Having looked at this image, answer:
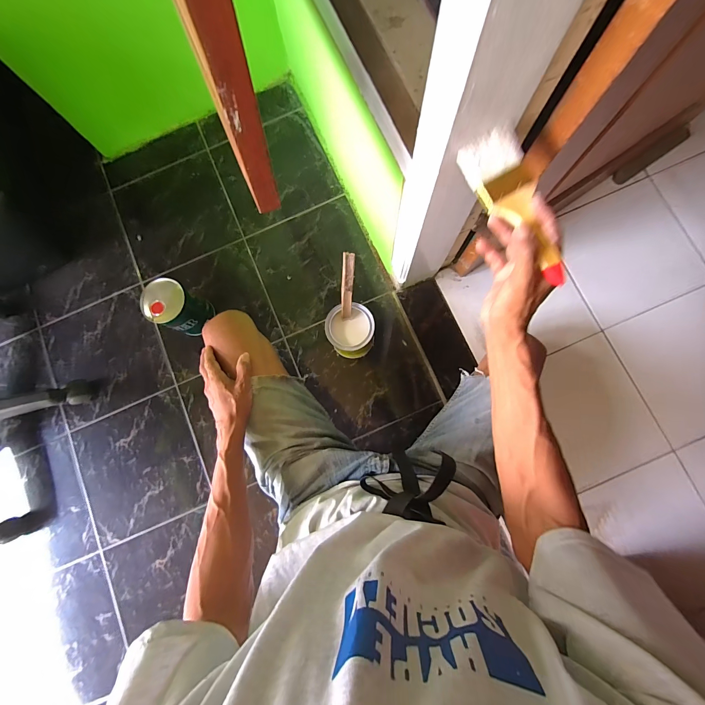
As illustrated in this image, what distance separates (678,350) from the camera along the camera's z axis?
0.80 meters

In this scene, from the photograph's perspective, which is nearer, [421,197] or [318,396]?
[421,197]

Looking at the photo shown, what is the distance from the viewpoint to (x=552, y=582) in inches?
11.22

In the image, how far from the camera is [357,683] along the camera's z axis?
0.19 metres

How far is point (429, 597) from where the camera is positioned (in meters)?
0.28

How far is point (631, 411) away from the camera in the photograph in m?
0.72

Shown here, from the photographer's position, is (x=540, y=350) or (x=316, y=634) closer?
(x=316, y=634)

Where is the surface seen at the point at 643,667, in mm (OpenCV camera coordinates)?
(180, 195, 197)

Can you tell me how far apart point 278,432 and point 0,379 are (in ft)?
2.96

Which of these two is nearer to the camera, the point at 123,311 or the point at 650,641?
the point at 650,641

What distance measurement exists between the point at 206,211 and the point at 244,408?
2.076 feet

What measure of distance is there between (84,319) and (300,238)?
61.3 centimetres

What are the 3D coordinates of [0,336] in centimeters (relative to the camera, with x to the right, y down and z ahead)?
(-98.1, -4.5, 88.7)

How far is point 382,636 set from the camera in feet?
0.73

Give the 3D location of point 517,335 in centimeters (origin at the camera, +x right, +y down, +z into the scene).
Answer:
(19.1, -1.9, 36.9)

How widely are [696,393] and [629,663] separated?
2.931ft

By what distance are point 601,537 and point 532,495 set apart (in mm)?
544

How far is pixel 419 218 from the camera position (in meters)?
0.49

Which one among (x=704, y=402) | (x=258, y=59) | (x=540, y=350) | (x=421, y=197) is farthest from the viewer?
(x=258, y=59)

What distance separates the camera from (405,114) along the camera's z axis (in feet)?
1.33

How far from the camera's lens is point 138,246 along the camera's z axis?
868 millimetres

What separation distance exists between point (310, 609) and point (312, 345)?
0.58 meters

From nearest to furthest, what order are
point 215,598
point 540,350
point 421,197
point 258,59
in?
point 215,598 → point 421,197 → point 540,350 → point 258,59
